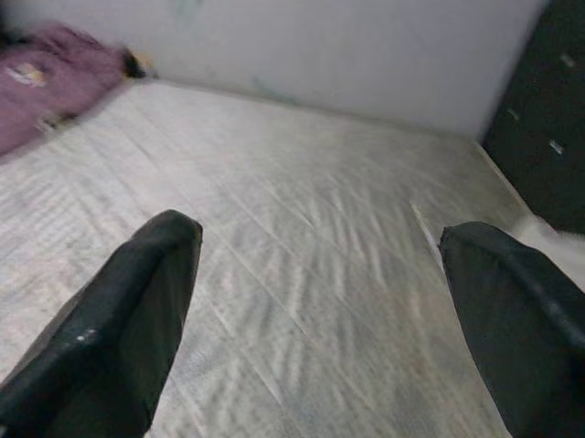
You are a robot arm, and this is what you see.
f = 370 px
In three-dimensional space, how far apart are the surface at (512, 328) and the surface at (249, 416) (centimetres)?
Around 45.8 cm.
Can you see whether the surface at (512, 328) or the surface at (241, 373) is farther from the camera?
The surface at (241, 373).
Find the depth of the surface at (358, 216). Report lengths in centimetres.
About 85.8 cm.
Depth estimate for the surface at (295, 153), please. Report lengths in centimetres.
Close to 107.3 cm.
What is the distance between the camera and the surface at (272, 208) (centimetres)?
Maybe 83.3 cm.
